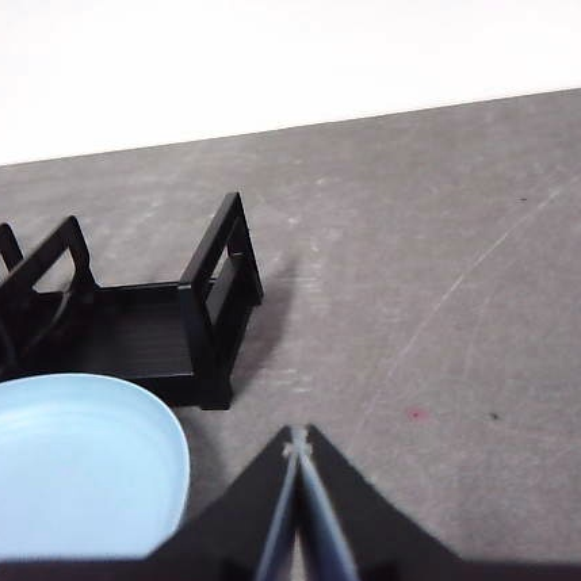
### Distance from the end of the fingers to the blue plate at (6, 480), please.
24.3 cm

